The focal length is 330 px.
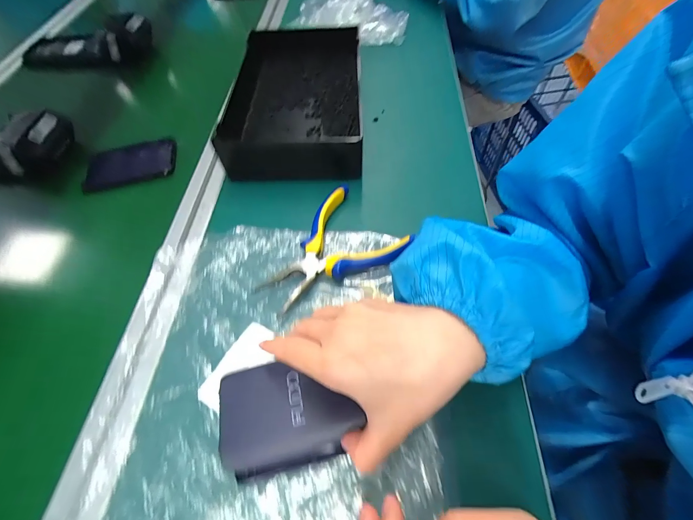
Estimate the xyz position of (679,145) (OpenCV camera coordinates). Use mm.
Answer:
(168, -58, 166)

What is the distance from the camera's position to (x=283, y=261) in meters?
0.325

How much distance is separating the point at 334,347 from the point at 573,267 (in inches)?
6.86

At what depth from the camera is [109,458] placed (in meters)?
0.233

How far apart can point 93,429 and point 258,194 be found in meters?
0.264

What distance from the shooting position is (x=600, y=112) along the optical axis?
22.2cm

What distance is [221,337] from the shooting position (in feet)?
0.931

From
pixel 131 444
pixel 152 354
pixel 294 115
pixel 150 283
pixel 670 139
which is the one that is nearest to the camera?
pixel 670 139

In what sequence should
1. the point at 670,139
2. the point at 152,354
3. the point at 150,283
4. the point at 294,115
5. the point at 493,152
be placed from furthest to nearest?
the point at 493,152, the point at 294,115, the point at 150,283, the point at 152,354, the point at 670,139

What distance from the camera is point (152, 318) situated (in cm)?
29.6

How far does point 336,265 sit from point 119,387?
204 millimetres

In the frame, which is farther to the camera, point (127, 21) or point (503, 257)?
point (127, 21)

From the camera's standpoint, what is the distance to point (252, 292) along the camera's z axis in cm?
30.3

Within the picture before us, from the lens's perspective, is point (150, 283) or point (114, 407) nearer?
point (114, 407)

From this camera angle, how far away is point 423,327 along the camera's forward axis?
199mm

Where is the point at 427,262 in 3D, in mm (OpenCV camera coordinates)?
(52, 2, 212)

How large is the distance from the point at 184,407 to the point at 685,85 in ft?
1.125

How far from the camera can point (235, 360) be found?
272 millimetres

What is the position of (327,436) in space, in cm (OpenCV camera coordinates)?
(-1.4, 12.5, 23.2)

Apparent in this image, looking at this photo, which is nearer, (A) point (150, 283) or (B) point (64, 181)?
(A) point (150, 283)

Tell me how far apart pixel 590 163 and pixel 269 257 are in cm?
27.2

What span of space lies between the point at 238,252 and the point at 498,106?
78.9 cm

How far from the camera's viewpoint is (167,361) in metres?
0.274
